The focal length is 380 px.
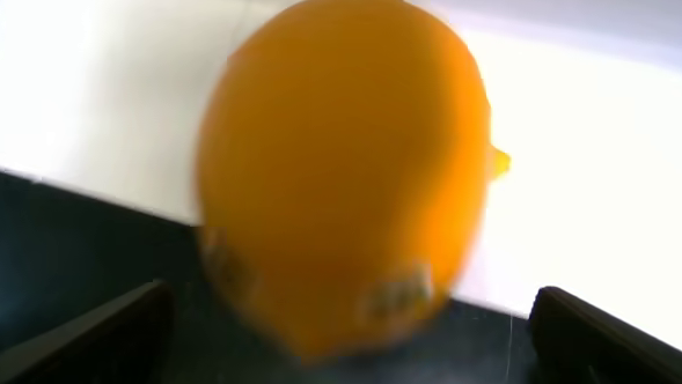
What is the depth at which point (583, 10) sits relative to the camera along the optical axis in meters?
0.206

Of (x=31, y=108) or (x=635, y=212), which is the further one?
(x=31, y=108)

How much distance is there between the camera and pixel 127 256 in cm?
28.3

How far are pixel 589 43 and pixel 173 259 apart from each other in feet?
0.988

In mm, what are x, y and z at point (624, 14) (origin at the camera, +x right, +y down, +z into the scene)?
(151, -95, 204)

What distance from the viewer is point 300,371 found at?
256 mm

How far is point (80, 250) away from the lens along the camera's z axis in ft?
0.936

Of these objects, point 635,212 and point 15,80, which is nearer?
point 635,212

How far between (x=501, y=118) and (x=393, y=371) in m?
0.176

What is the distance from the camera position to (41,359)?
62mm

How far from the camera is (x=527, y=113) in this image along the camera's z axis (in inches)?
7.63

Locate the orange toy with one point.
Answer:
(344, 170)

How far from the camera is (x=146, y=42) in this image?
21.9 cm

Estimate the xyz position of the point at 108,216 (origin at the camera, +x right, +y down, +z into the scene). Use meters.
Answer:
(-0.186, 0.020, 0.293)

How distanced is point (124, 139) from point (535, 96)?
0.221 meters

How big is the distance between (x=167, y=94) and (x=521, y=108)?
19.2cm

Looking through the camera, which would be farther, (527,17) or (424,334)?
(424,334)

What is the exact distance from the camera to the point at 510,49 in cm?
20.3
